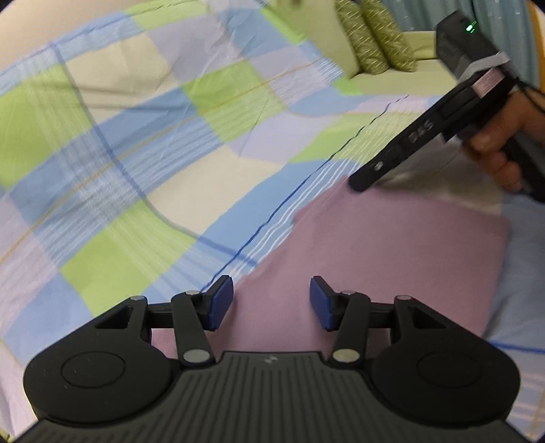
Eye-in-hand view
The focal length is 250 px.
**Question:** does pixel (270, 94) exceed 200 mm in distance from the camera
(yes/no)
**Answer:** yes

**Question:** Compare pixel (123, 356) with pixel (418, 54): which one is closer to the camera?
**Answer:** pixel (123, 356)

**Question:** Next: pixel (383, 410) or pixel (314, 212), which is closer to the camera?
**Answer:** pixel (383, 410)

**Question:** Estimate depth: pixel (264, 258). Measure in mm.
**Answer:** 214 mm

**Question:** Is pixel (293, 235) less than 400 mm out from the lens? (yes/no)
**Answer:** yes

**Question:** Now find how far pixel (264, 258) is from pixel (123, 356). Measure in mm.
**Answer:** 165 mm

